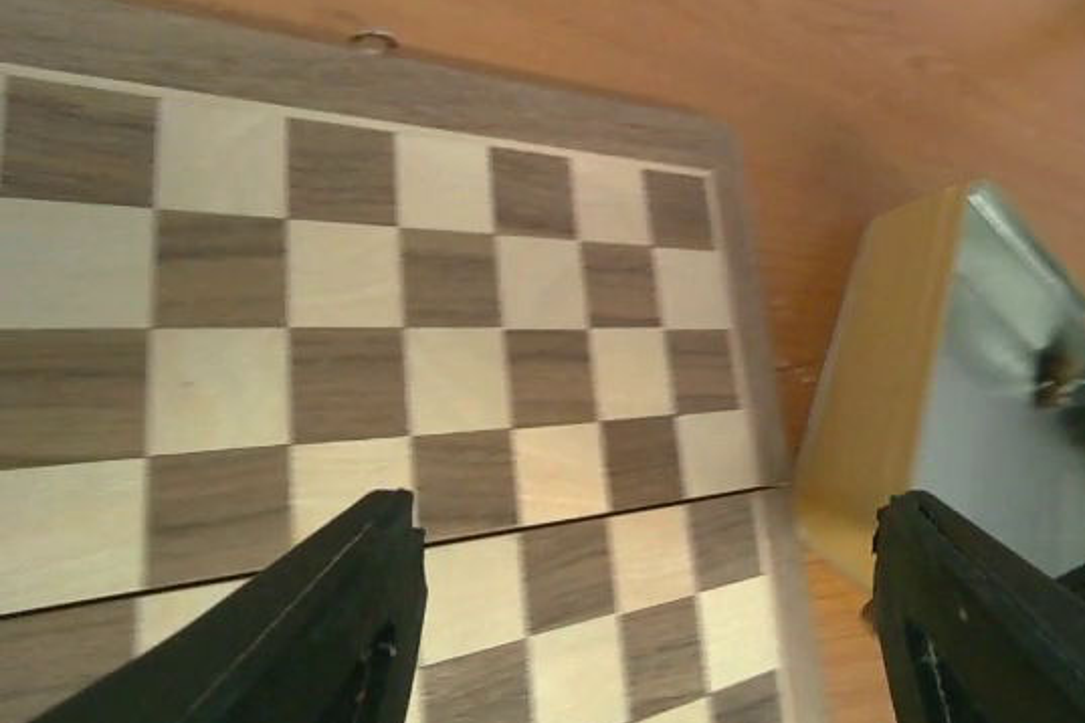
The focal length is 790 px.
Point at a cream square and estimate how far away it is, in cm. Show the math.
Pixel: (217, 382)
Endpoints: (217, 330), (217, 449)
Apparent size = 449 - 330 = 119 px
Real size: about 2.9 cm
Depth = focal length * real size / apparent size = 790 * 2.9 / 119 = 19.3 cm
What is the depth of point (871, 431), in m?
0.31
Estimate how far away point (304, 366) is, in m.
0.20
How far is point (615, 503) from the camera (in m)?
0.24
